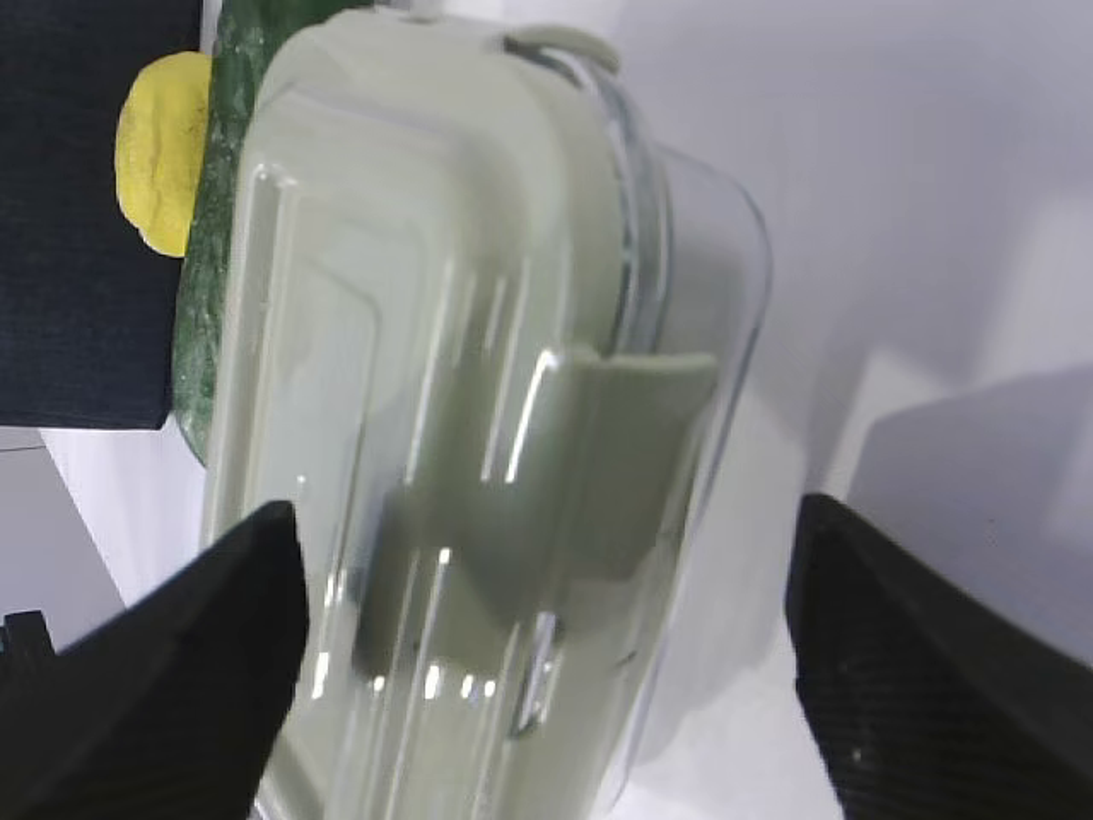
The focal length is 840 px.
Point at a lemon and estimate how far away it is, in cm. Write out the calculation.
Position in the image: (164, 111)
Endpoints: (147, 243), (171, 54)
Span in the image = sqrt((171 - 147)**2 + (243 - 54)**2) = 191 px
True span ~ 6.3 cm
Depth = focal length * true span / span in the image = 840 * 6.3 / 191 = 27.7 cm
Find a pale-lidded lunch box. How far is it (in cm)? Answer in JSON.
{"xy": [496, 299], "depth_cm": 9.4}
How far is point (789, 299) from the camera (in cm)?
12.9
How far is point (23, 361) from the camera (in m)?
0.34
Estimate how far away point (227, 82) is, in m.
0.22
